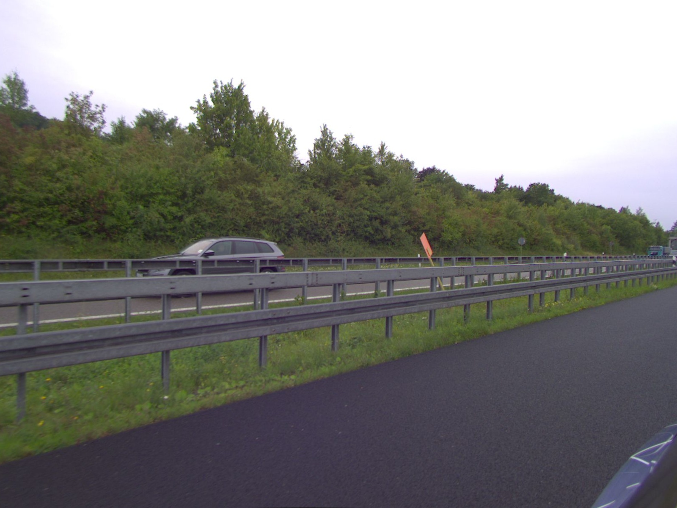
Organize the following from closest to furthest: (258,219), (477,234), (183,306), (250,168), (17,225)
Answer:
1. (183,306)
2. (17,225)
3. (258,219)
4. (250,168)
5. (477,234)

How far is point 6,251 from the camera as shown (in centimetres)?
1589

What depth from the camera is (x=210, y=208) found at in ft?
75.9

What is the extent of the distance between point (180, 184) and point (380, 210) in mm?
15713

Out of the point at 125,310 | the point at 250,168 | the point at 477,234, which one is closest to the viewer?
the point at 125,310

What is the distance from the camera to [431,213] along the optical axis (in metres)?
41.2

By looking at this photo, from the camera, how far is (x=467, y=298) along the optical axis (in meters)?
8.36

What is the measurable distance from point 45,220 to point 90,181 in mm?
2539

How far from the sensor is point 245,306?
9.26m

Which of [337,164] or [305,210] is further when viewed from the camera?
[337,164]

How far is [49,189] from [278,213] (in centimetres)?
1258

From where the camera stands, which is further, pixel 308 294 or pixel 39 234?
pixel 39 234

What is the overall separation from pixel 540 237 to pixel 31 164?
5439 cm

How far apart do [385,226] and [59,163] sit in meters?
22.1

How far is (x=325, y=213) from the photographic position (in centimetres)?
2901

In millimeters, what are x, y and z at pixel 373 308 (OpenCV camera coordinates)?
(519, 796, 6456)

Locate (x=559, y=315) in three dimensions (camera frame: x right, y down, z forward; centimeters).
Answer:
(509, 137, 1016)

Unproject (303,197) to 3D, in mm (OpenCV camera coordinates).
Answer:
(-2448, -3724, 28742)

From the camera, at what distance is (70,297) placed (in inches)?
146

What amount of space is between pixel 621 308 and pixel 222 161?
68.8 feet

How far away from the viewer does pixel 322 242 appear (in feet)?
96.2

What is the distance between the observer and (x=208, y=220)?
73.6 feet

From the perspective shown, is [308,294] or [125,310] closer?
[125,310]
